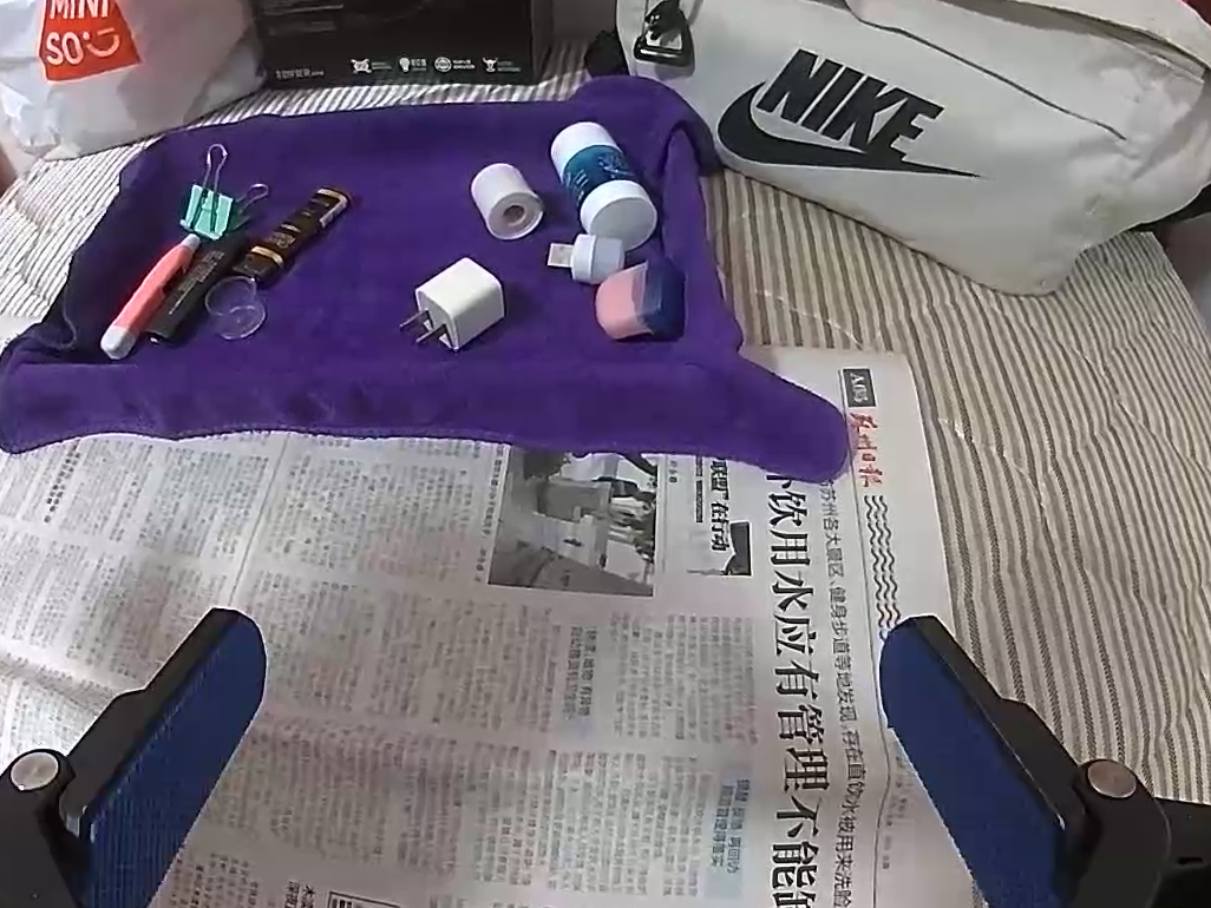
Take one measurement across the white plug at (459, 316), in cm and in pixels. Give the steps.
Actual span: about 3.3 cm
Opposite edges: (431, 279), (476, 338)
Span in pixels = sqrt((476 - 431)^2 + (338 - 279)^2) = 74 px
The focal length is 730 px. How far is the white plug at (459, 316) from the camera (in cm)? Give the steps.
Depth = focal length * actual span / span in pixels = 730 * 3.3 / 74 = 32.6 cm
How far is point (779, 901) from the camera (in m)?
0.186
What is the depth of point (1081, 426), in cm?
30.1
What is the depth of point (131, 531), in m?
0.270
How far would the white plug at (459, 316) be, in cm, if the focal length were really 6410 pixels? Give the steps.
Depth = focal length * actual span / span in pixels = 6410 * 3.3 / 74 = 285.9 cm
